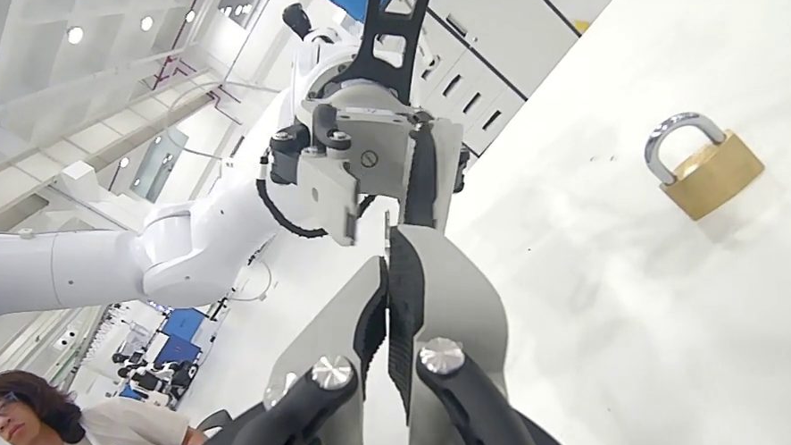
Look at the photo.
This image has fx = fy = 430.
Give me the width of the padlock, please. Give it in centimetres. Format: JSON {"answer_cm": 6}
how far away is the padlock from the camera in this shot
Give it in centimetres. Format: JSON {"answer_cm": 22}
